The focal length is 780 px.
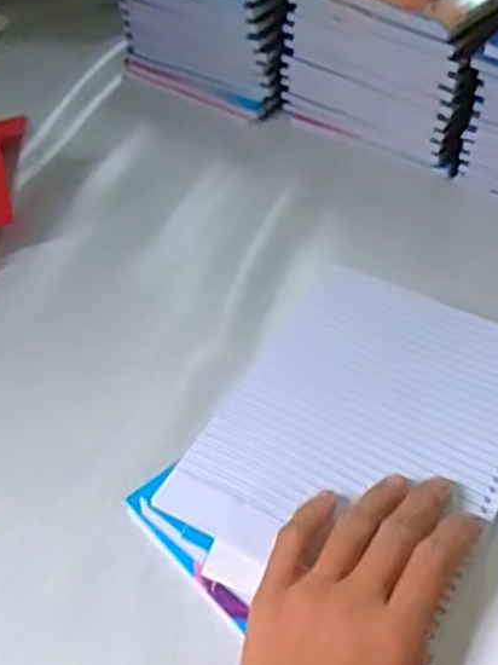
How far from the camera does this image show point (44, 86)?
733mm

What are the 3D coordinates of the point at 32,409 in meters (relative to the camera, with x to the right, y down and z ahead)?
(-0.136, 0.048, 0.482)

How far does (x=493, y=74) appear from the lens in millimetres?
569

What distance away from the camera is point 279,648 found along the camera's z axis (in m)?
0.323

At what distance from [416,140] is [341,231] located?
10.5 centimetres

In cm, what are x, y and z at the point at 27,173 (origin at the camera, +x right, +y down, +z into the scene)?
(-18.0, -12.9, 62.8)

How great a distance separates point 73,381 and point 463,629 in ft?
0.906

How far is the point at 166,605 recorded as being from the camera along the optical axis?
1.311 feet

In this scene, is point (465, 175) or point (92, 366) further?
point (465, 175)

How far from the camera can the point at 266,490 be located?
0.385 meters

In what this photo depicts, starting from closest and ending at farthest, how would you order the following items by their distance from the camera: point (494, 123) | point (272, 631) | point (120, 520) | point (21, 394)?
point (272, 631) → point (120, 520) → point (21, 394) → point (494, 123)

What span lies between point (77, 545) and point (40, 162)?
1.114 feet

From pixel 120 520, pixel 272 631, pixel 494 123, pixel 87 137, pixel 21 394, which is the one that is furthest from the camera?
pixel 87 137

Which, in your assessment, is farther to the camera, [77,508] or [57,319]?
[57,319]

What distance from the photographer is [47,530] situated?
1.412 feet

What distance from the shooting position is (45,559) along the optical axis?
419 mm

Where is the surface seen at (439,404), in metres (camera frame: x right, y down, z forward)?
(0.102, 0.039, 0.426)

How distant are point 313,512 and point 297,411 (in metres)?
0.070

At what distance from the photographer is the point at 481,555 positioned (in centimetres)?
36.7

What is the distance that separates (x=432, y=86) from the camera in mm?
593

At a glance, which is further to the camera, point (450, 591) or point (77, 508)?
point (77, 508)

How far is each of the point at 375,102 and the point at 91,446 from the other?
36.6 centimetres

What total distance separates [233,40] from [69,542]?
435 millimetres
